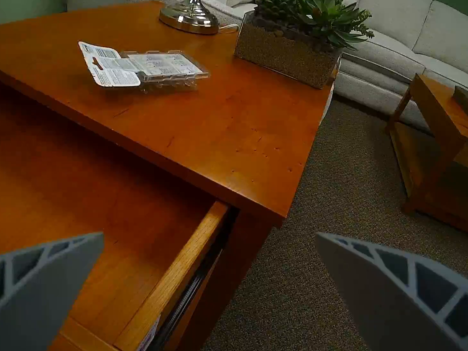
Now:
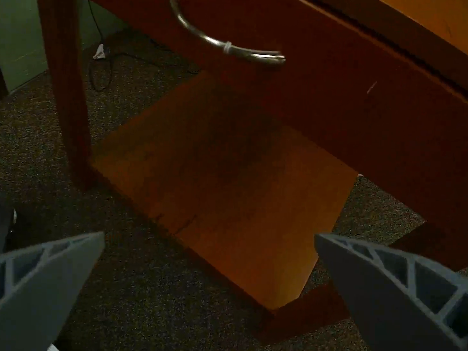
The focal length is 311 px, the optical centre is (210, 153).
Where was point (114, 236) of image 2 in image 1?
hidden
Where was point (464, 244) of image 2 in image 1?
[225, 266]
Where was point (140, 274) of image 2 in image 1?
hidden
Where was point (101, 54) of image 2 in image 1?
hidden
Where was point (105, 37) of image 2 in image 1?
hidden
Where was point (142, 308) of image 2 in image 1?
out of view
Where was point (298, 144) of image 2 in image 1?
hidden
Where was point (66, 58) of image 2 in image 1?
out of view
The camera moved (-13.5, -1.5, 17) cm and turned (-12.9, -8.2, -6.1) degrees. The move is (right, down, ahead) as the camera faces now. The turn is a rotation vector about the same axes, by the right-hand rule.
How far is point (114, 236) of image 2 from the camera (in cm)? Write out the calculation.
Match in image 1: hidden, so can't triangulate
Depth ≈ 66.2 cm
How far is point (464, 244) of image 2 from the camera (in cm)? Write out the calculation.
Match in image 1: (225, 266)
Lens distortion: too large to triangulate
Depth ≈ 21.4 cm
